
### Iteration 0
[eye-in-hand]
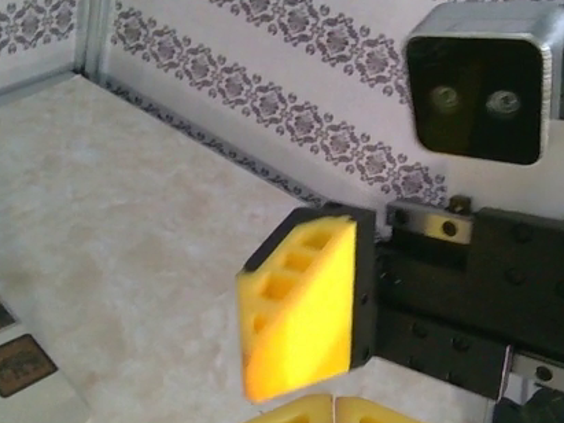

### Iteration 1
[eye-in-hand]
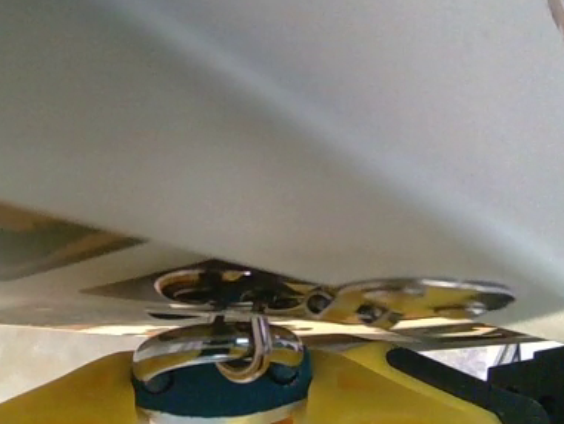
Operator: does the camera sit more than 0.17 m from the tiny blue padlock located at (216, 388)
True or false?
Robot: false
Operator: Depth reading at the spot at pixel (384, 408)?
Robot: 0.077 m
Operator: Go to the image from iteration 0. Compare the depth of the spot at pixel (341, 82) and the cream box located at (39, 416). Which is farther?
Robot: the spot at pixel (341, 82)
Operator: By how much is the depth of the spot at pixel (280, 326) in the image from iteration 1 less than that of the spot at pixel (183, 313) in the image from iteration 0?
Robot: 0.477 m
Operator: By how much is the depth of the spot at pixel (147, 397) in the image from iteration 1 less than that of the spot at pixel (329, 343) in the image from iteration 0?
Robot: 0.101 m
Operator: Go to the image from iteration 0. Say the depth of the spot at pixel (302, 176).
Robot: 0.834 m
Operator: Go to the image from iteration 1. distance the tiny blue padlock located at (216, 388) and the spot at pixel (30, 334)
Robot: 0.093 m
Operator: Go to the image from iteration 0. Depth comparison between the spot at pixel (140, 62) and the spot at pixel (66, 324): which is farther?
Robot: the spot at pixel (140, 62)
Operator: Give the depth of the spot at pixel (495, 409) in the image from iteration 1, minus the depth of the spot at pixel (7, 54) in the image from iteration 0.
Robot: -0.619 m
